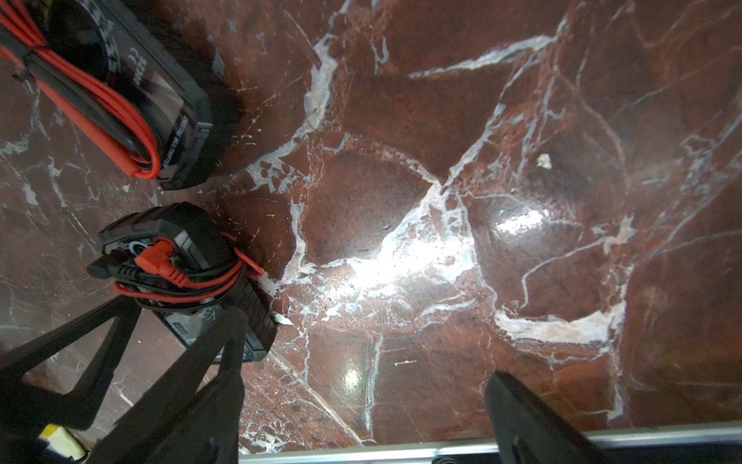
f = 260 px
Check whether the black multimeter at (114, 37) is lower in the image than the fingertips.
no
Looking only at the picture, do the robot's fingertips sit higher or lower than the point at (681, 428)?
higher
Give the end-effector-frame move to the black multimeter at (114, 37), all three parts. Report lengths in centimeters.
11.6 cm left, 11.0 cm up and 8.2 cm forward
